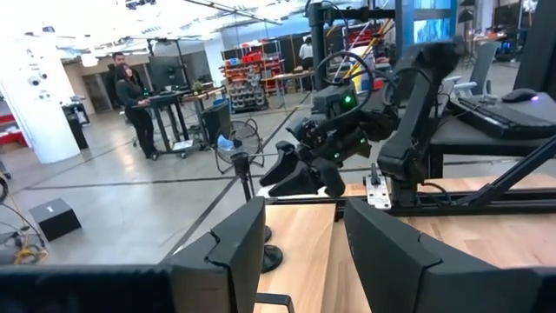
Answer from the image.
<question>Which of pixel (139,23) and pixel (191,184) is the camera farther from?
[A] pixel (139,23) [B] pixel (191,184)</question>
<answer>[A]</answer>
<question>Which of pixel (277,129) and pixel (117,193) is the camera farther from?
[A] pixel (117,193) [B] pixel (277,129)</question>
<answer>[B]</answer>
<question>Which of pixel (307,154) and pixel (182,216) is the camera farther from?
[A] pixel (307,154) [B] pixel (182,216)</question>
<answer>[B]</answer>
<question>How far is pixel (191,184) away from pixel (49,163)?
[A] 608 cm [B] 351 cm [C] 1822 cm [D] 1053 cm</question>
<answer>[B]</answer>
